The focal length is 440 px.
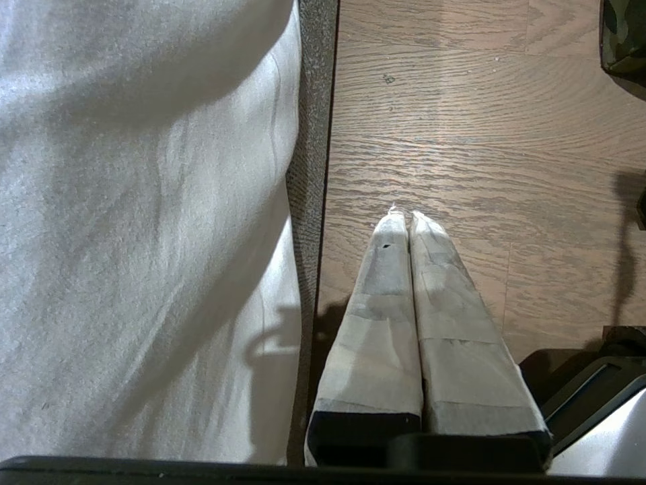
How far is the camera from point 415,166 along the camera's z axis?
23.67 inches

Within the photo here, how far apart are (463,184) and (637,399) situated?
336 mm

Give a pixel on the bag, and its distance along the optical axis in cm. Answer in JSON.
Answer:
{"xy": [634, 38], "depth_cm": 50.1}

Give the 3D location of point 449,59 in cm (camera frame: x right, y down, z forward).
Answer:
(17.6, -25.3, 59.5)

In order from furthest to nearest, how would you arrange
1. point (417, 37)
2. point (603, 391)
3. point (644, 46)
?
point (417, 37), point (644, 46), point (603, 391)

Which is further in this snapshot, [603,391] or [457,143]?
[457,143]

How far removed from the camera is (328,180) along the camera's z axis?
61.4 cm

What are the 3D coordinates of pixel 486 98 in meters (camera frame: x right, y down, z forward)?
(0.226, -0.199, 0.589)

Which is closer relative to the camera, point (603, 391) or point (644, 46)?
point (603, 391)

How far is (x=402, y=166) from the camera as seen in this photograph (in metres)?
0.60

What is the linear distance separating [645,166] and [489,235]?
0.24 metres

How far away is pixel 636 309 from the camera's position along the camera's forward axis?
0.56 metres

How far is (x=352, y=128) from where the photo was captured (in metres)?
0.61

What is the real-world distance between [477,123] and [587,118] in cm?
15.2

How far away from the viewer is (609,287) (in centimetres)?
56.9

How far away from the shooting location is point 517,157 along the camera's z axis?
1.917 feet

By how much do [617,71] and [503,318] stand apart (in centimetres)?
36.9

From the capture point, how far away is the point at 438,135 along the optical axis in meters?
0.60
